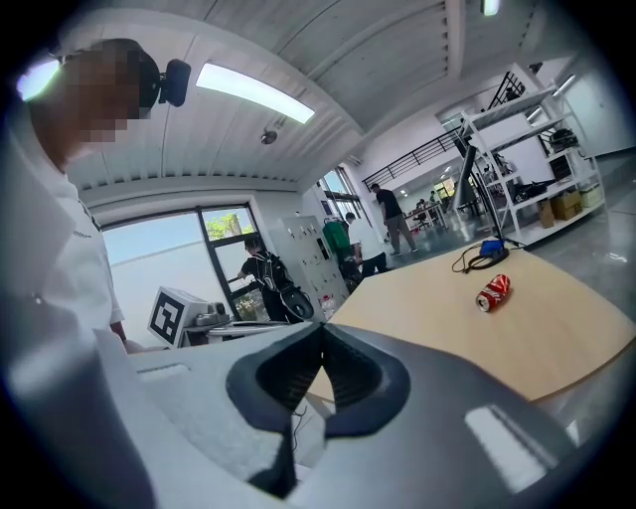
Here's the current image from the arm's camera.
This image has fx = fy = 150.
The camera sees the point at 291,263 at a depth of 231.8 centimeters.
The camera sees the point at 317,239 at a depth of 273.2 centimeters.
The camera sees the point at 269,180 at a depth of 279.2 centimeters.
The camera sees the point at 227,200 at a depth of 225.0 centimeters.
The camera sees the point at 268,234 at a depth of 247.1 centimeters.
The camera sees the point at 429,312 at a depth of 46.7 centimeters.
